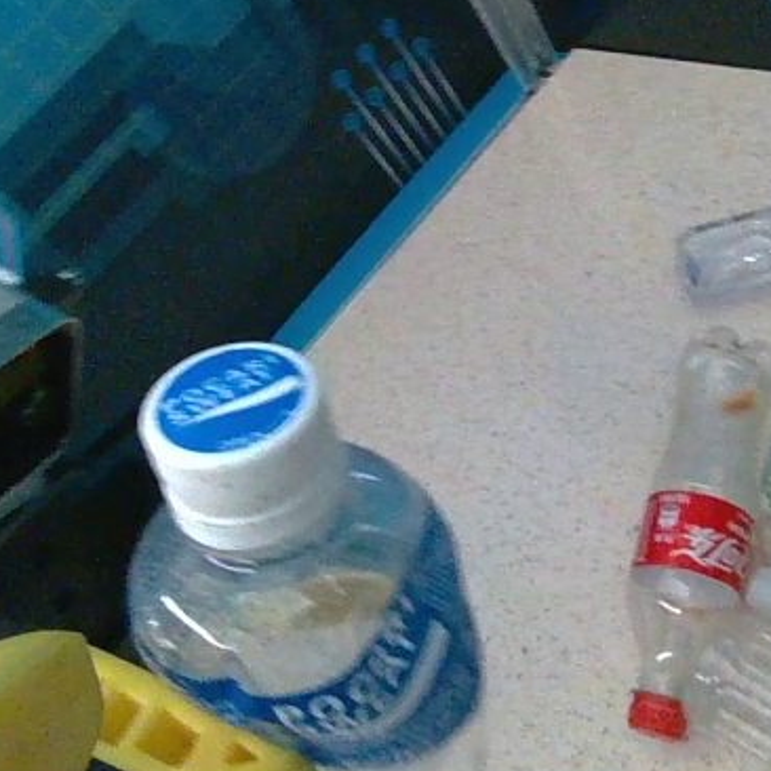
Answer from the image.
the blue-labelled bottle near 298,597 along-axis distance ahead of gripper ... 4.3 centimeters
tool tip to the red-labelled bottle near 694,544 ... 37.3 centimeters
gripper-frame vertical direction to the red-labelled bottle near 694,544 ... down
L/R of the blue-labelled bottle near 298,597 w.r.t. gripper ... left
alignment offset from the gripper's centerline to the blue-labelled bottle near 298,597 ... left: 3.5 centimeters / down: 2.8 centimeters
